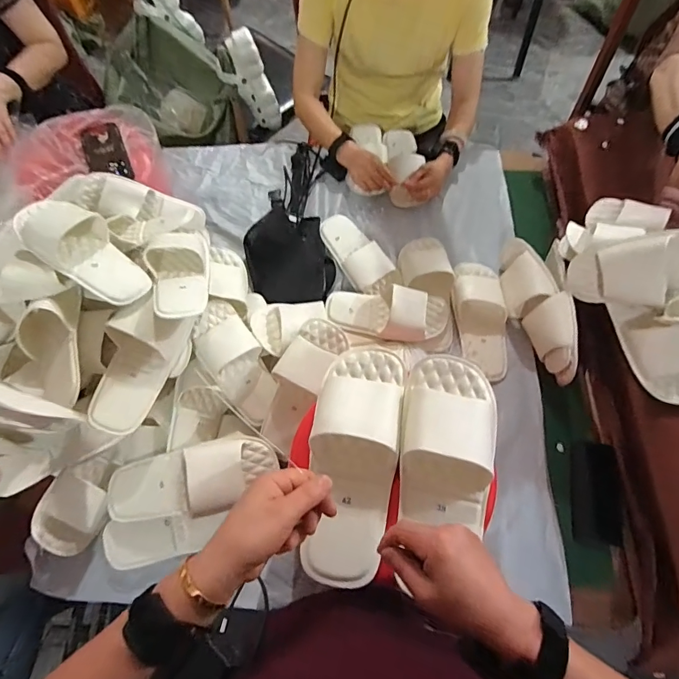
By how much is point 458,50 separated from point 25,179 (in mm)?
971

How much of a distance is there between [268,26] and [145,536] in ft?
7.985

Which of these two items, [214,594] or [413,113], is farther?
[413,113]

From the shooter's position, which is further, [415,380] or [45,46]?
[45,46]

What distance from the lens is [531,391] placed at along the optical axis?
79.0 cm

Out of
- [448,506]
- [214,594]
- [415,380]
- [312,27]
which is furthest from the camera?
[312,27]

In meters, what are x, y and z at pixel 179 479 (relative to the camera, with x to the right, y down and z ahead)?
(-0.249, 0.218, 0.656)

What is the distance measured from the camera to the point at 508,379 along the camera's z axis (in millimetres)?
802

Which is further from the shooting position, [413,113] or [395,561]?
[413,113]

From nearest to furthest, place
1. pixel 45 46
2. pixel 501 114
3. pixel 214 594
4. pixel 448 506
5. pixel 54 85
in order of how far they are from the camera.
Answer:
pixel 214 594, pixel 448 506, pixel 45 46, pixel 54 85, pixel 501 114

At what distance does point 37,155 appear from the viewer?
0.841 meters

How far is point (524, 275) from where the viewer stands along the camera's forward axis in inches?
30.91

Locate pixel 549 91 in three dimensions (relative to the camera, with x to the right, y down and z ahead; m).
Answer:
(0.977, -1.150, 1.960)

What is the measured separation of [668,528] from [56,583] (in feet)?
3.131

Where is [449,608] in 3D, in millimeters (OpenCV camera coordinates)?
(91, 221, 347)

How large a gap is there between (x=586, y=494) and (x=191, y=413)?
72.3 centimetres

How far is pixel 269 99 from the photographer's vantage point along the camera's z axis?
1.258 metres

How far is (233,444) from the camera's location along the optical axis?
0.688 meters

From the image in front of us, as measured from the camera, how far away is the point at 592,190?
2.839 ft

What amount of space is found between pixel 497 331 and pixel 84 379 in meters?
0.750

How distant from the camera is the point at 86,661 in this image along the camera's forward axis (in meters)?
0.327

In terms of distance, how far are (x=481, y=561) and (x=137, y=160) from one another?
92.8 cm

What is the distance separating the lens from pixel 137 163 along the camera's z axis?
0.868 m
